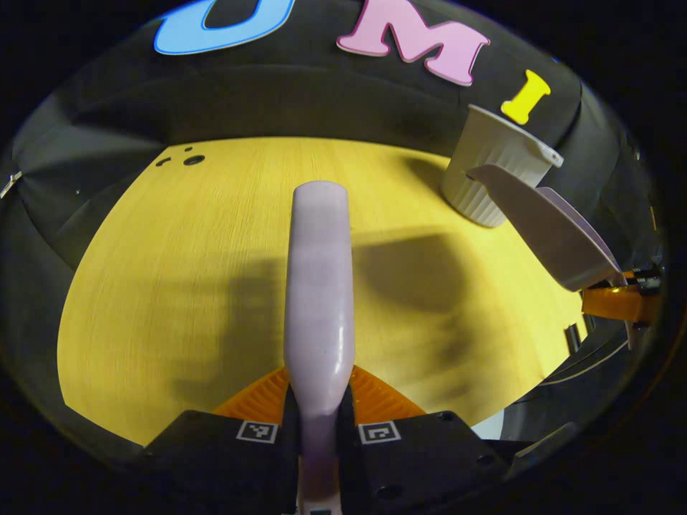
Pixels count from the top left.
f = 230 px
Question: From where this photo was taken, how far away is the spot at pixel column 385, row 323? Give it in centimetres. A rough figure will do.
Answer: Maybe 27 cm.

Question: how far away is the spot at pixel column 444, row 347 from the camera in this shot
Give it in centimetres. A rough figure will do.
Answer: I'd estimate 26 cm.

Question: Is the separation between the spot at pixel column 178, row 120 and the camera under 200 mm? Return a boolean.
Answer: False

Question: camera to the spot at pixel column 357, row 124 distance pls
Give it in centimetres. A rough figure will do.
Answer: Maybe 53 cm.

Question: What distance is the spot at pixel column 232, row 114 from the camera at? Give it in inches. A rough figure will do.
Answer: Somewhere near 17 in.

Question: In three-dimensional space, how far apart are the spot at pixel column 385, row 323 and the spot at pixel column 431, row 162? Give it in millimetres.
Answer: 595 mm

